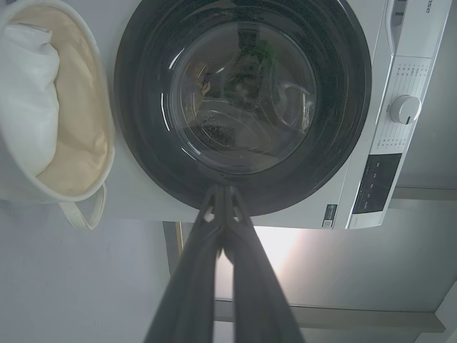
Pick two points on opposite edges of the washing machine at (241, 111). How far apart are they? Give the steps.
Real size ≈ 60.7 cm
Endpoints: (113, 109), (418, 115)
Size in pixels = sqrt((418 - 113)^2 + (115 - 109)^2) = 305 px
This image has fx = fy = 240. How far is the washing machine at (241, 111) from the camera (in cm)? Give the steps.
Distance = focal length * real size / size in pixels = 240 * 60.7 / 305 = 47.8 cm
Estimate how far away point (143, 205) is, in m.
0.615
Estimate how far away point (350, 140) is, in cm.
44.3
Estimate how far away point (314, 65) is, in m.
0.439
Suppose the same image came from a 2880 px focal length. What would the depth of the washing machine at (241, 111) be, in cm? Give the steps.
Distance = focal length * real size / size in pixels = 2880 * 60.7 / 305 = 573.2 cm
